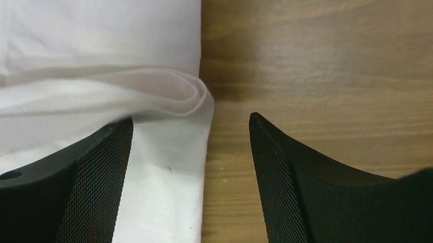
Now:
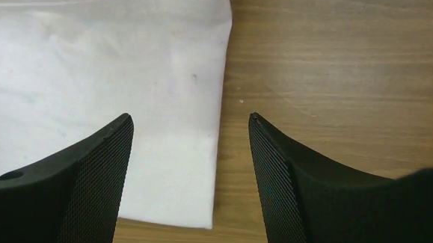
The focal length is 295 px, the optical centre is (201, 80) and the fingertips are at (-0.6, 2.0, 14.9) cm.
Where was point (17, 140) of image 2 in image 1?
out of view
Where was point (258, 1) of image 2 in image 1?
[237, 76]
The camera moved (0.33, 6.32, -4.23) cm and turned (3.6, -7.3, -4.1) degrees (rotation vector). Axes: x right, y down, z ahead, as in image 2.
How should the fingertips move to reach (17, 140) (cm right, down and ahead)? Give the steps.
Same point in image 1: out of view, so can't triangulate
Depth by eye ≈ 25.1 cm
Right of the camera = (x − centre x) × depth / focal length = (17 − 201) × 25.1 / 295 = -15.7 cm
Down from the camera = (y − centre y) × depth / focal length = (140 − 80) × 25.1 / 295 = 5.1 cm
Offset = (right, down, depth) − fingertips = (-15.7, 5.1, 25.1) − (-0.6, 2.0, 14.9) = (-15.1, 3.1, 10.2) cm
Between the fingers? no
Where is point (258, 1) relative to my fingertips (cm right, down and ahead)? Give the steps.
Same point in image 1: (237, 76)
Lens distortion: small
Corrected for the turn = (237, 76) rotated by (-3.6, 7.3, 4.1) degrees = (276, 99)
Parallax in y = 99 − 1 = 98 px
Pixels from centre = 99 − 80 = 19 px
Depth = (focal length × move down − pixels from centre × move ahead) / parallax = (295 × 6.32 − 19 × (-4.23)) / 98 = (1864.4 − (-80.37)) / 98 = 1944.77 / 98 = 19.8 cm
Right of the camera = (x − centre x) × depth / focal length = (258 − 201) × 19.8 / 295 = 3.8 cm
Down from the camera = (y − centre y) × depth / focal length = (1 − 80) × 19.8 / 295 = -5.3 cm
Offset = (right, down, depth) − fingertips = (3.8, -5.3, 19.8) − (-0.6, 2.0, 14.9) = (4.4, -7.3, 4.9) cm
Between the fingers? no
